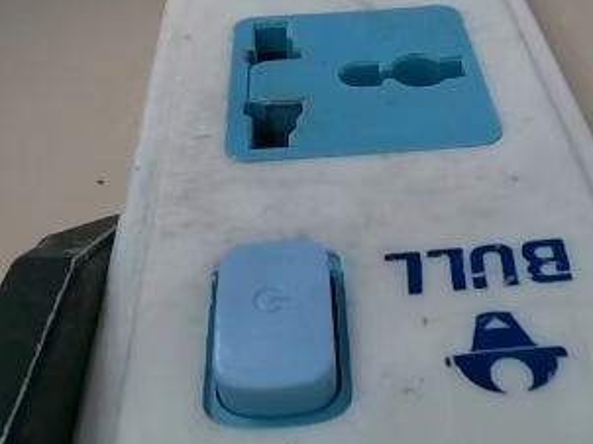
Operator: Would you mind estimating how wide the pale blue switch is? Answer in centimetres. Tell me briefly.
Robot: The width of the pale blue switch is 1 cm.
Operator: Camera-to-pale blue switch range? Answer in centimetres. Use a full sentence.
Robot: Relative to the camera, the pale blue switch sits at a depth of 7 cm.
